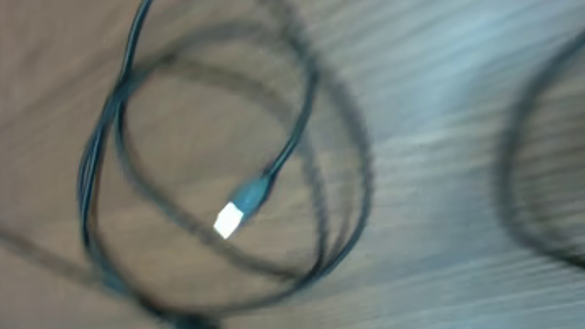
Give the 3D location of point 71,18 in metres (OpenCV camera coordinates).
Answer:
(-0.140, -0.094, 0.365)

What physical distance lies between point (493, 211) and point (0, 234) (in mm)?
373

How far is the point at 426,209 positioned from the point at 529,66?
0.094 meters

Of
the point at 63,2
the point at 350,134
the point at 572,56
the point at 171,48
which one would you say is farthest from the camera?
the point at 63,2

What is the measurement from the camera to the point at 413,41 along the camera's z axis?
27.5cm

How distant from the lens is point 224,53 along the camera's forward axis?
1.062 ft

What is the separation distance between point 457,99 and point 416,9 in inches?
2.01

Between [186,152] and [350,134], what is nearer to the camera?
[350,134]

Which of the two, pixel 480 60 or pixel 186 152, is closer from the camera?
pixel 480 60

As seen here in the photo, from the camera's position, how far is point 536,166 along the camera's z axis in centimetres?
26.1

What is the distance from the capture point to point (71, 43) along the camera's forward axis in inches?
14.57

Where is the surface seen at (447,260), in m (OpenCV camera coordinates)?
(0.088, 0.055, 0.293)

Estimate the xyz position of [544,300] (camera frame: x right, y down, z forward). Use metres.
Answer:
(0.138, 0.074, 0.274)

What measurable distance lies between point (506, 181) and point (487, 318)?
8.2cm

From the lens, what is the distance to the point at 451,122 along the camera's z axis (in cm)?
27.5

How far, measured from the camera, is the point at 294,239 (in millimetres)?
332

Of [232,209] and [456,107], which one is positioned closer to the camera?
[456,107]

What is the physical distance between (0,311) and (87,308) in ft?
0.311

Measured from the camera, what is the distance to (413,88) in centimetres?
28.0

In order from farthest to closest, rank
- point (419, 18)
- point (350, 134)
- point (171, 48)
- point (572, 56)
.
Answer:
point (171, 48), point (350, 134), point (419, 18), point (572, 56)

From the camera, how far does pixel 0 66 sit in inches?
15.77

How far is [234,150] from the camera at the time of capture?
33.6 cm

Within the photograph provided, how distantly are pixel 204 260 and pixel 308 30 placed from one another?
6.61 inches
